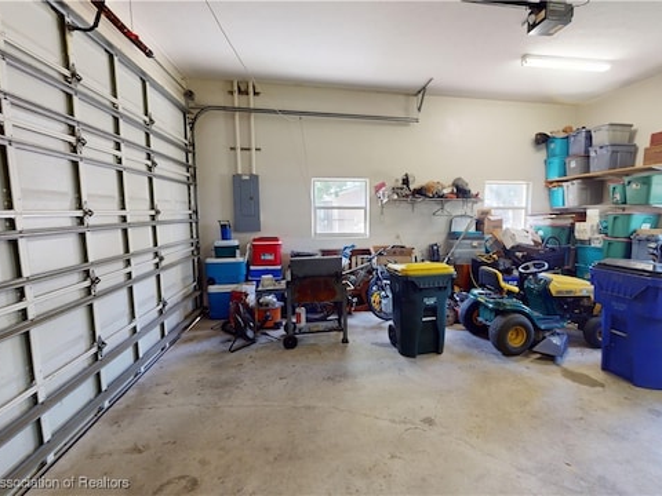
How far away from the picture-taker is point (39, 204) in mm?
2185

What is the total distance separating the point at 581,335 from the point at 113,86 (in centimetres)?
556

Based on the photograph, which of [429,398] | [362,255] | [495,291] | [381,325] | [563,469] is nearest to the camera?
[563,469]

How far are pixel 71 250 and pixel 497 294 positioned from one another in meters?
3.98

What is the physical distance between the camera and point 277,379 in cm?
304

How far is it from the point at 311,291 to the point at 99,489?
7.36 ft

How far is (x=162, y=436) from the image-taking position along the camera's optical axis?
2.33 metres

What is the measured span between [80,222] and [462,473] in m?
3.03

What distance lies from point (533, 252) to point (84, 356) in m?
5.51

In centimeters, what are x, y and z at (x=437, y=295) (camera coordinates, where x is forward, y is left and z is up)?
(326, -112, -49)

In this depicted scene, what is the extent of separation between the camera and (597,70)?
4.07m

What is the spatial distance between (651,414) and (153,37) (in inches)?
227

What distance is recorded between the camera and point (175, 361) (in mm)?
3522

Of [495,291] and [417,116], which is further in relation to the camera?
[417,116]

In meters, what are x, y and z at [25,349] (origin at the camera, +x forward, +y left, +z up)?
(2.03, 1.68, -0.57)

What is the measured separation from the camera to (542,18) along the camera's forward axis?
109 inches

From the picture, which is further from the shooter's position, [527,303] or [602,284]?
[527,303]

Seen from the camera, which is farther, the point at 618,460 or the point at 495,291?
the point at 495,291

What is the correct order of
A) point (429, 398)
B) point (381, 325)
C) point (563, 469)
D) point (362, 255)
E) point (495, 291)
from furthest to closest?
1. point (362, 255)
2. point (381, 325)
3. point (495, 291)
4. point (429, 398)
5. point (563, 469)

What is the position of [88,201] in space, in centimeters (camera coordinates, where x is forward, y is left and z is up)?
(265, 177, 35)

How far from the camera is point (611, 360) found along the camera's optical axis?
2745mm

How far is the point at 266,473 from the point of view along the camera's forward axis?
1.93 m

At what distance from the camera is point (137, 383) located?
10.1ft
